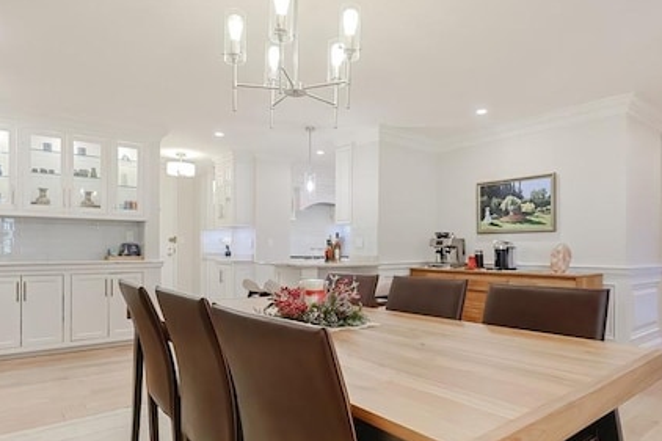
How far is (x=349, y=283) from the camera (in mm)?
2655

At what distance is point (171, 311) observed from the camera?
1.48 m

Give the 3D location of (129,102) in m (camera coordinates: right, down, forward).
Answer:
(-1.90, -1.09, 4.36)

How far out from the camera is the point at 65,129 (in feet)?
15.7

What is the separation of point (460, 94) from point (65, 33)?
10.0ft

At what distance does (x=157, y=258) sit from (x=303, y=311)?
3.88m

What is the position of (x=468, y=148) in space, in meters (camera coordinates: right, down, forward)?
(1.66, -0.85, 5.49)

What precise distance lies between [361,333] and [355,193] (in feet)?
12.4

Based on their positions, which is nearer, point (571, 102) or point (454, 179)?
point (571, 102)

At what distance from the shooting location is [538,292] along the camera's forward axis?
197 centimetres

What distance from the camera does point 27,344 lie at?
4.26m

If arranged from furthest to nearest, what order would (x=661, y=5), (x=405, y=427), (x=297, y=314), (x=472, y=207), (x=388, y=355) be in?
(x=472, y=207) > (x=661, y=5) > (x=297, y=314) > (x=388, y=355) > (x=405, y=427)

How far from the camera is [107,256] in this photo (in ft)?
16.8

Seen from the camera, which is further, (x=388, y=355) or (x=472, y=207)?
(x=472, y=207)

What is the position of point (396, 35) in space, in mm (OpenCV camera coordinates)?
(419, -1176, 2973)

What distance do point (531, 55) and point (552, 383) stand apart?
2801mm

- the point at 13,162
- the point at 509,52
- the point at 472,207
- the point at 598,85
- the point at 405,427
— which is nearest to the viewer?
the point at 405,427

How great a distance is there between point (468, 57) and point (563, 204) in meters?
2.10

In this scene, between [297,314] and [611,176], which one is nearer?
[297,314]

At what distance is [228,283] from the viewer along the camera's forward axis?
668 centimetres

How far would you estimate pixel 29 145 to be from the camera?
181 inches

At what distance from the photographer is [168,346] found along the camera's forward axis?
1.81 m

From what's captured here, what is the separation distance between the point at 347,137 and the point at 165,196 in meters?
3.87
